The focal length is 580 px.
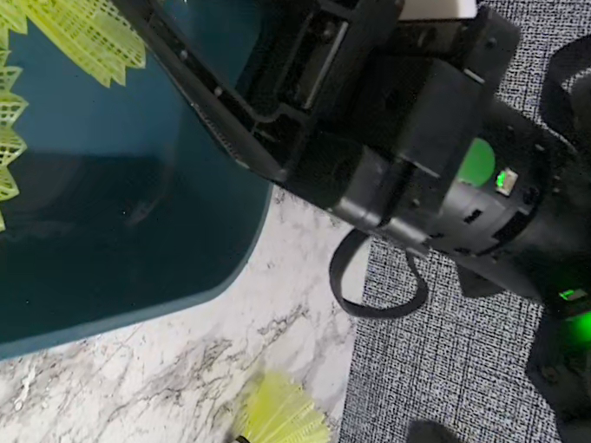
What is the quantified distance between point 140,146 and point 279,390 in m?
0.260

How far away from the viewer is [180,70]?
0.529 ft

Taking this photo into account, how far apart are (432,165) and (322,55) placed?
0.127 ft

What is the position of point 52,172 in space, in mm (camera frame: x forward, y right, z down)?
(242, -106, -19)

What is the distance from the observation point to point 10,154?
0.496ft

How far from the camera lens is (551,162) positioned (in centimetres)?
21.5

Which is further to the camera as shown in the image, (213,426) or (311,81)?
(213,426)

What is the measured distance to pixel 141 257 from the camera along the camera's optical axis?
0.875 feet

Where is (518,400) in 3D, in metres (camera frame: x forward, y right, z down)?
(0.757, 0.213, 0.167)

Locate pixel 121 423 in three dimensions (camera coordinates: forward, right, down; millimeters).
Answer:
(346, -102, 110)

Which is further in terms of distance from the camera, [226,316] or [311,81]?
[226,316]

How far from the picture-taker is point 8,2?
5.95 inches

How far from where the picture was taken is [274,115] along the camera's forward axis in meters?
0.169

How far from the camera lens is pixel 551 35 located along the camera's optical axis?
0.712m

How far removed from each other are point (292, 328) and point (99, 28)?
16.09 inches

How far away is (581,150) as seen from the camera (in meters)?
0.218

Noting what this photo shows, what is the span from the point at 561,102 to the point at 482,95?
6.2 centimetres

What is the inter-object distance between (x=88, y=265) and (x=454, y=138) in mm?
145

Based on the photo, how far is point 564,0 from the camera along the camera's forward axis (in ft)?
2.309
